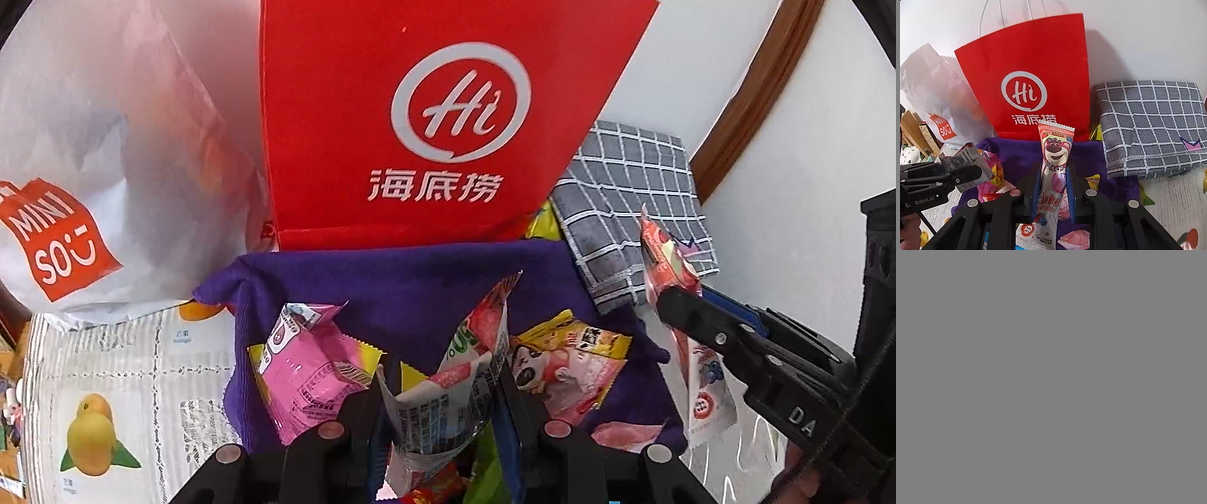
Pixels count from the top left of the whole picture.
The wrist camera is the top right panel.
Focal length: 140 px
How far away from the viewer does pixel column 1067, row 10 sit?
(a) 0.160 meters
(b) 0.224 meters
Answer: (b)
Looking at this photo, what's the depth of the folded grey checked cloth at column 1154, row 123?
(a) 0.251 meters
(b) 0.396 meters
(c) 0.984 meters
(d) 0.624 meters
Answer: (a)
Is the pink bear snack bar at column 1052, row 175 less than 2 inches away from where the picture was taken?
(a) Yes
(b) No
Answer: (b)
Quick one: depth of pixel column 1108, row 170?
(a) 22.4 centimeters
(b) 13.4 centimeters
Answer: (a)
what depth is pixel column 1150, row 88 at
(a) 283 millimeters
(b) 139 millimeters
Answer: (a)
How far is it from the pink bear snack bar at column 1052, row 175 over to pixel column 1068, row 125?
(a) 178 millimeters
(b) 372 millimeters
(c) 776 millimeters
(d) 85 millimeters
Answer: (a)
